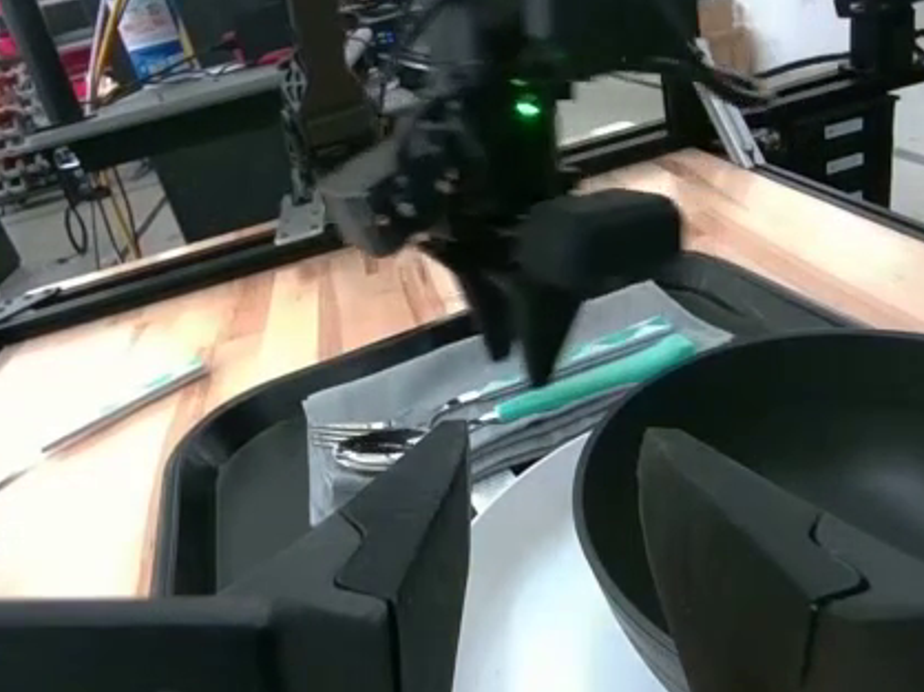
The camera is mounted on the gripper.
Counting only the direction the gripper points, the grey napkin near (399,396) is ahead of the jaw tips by 278 millimetres.
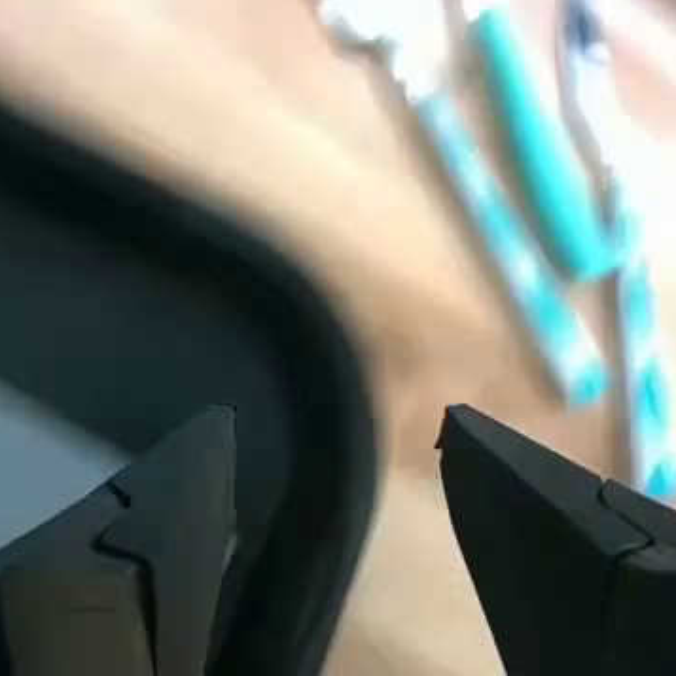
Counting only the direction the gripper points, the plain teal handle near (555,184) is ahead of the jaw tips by 140 millimetres.
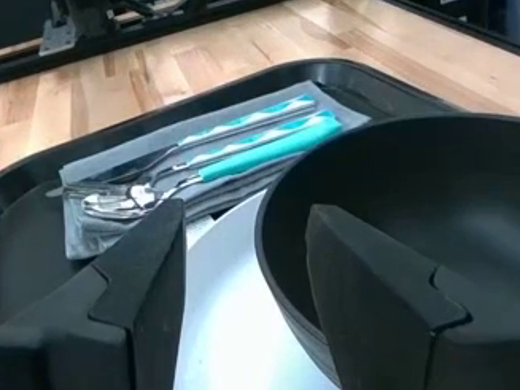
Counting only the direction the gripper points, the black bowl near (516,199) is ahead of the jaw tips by 114 millimetres.
